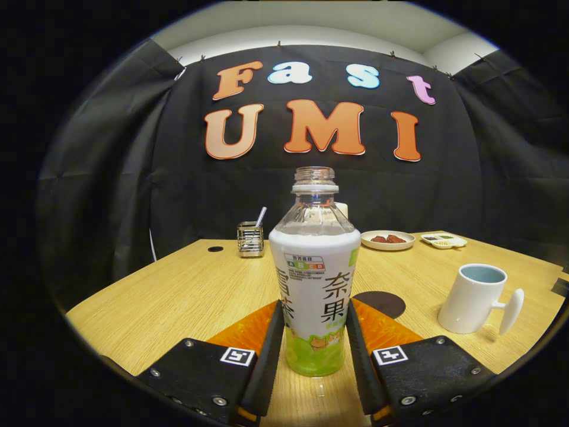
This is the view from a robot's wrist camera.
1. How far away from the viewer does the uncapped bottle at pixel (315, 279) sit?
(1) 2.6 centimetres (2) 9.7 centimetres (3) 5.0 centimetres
(2) 9.7 centimetres
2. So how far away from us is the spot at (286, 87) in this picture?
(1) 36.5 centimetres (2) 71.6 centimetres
(2) 71.6 centimetres
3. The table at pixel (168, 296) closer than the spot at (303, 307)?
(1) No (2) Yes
(1) No
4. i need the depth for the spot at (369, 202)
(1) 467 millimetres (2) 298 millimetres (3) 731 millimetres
(3) 731 millimetres
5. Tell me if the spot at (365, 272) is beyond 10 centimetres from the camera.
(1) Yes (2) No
(1) Yes
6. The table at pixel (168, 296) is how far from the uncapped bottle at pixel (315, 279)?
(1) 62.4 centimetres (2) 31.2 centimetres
(2) 31.2 centimetres
